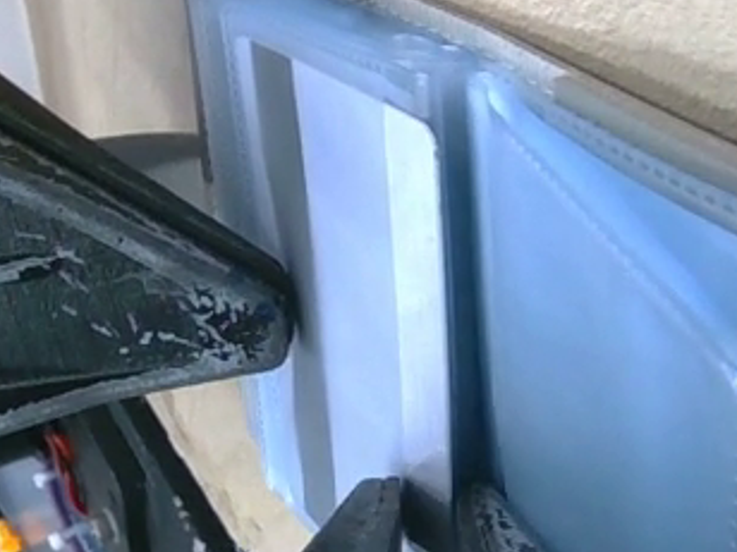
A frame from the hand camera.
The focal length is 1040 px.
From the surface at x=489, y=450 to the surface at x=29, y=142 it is 7.9 cm.
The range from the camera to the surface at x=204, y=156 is 19.6 cm.
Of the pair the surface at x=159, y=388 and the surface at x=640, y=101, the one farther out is the surface at x=159, y=388.
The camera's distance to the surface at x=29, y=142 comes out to 15.2 cm.
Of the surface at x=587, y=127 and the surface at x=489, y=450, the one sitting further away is the surface at x=489, y=450.
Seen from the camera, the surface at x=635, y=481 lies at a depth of 9.8 cm.
